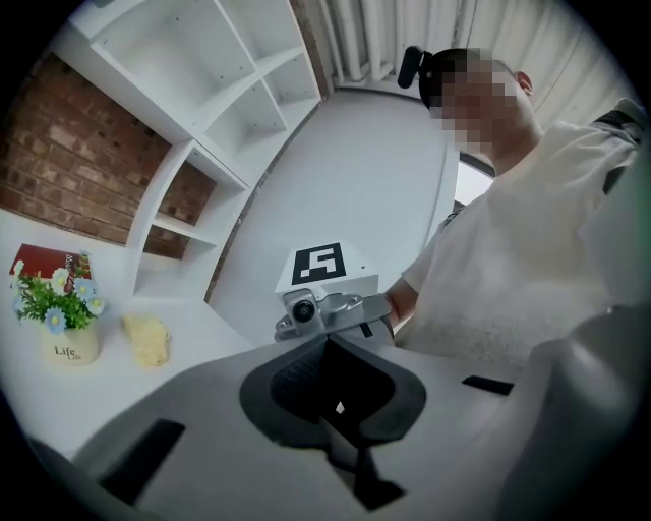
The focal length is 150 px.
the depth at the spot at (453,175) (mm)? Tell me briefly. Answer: The distance from the camera to the spot at (453,175) is 708 mm.
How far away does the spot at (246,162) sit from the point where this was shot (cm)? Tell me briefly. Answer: The estimated depth of the spot at (246,162) from the camera is 58.3 cm.
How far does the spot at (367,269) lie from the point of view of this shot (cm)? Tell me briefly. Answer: The camera is separated from the spot at (367,269) by 12.8 cm.
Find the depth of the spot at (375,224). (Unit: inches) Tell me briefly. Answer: The depth of the spot at (375,224) is 29.9 in.
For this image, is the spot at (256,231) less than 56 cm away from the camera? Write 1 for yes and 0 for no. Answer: 0
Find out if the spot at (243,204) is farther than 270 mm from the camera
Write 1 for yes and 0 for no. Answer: 1
